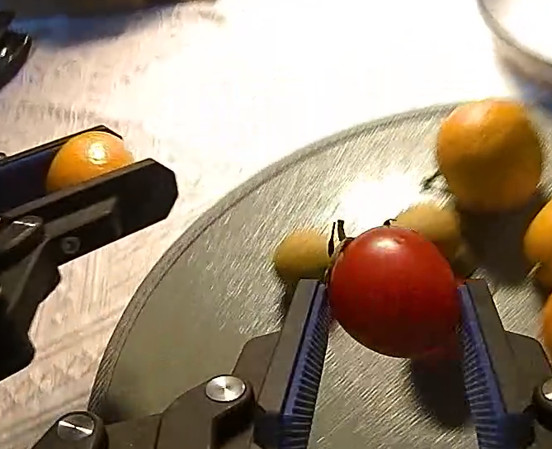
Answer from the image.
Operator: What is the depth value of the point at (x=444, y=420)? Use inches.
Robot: 5.8 in.
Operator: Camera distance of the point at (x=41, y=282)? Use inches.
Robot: 4.4 in.
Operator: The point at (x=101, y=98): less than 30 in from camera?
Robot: Yes.
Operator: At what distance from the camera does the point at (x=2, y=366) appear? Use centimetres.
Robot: 8.9 cm.
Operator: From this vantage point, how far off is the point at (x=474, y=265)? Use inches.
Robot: 7.0 in.
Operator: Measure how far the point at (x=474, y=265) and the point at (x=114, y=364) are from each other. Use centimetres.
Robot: 15.1 cm.
